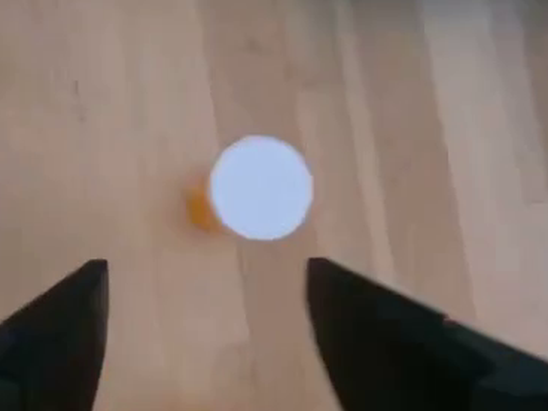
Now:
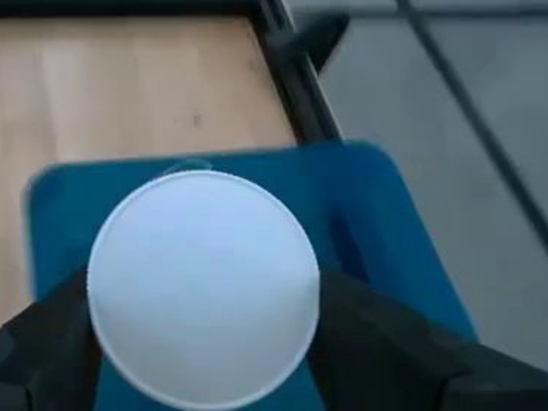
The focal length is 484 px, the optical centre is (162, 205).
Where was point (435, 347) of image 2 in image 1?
on the gripper
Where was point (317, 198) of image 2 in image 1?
out of view
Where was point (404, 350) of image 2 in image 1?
on the gripper
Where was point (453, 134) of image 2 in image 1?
out of view
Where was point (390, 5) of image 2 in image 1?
out of view
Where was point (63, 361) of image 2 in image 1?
on the gripper
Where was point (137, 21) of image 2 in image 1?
out of view
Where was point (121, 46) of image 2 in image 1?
out of view
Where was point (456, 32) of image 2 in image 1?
out of view
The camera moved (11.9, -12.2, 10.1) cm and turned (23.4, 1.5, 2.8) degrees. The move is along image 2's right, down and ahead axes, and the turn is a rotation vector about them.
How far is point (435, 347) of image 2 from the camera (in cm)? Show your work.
In image 1: it moves with the camera, so can't triangulate
Depth by eye: about 6.6 cm
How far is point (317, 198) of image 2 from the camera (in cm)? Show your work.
In image 1: out of view, so can't triangulate
Depth by eye: about 28.1 cm
